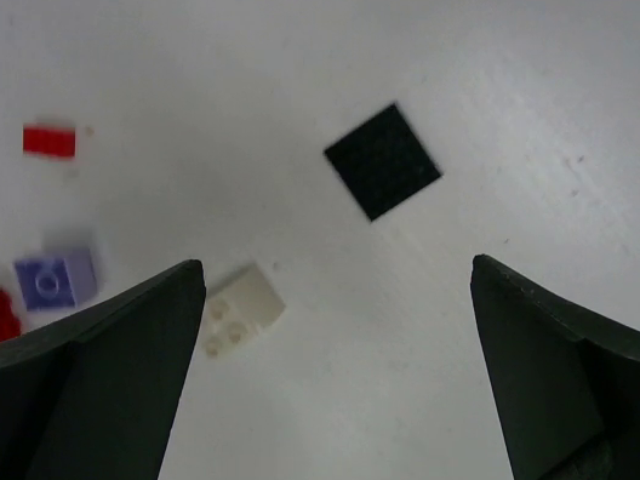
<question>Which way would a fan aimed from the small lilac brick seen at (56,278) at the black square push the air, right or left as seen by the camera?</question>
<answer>right</answer>
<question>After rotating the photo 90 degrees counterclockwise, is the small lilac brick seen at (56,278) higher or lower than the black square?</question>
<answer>lower</answer>
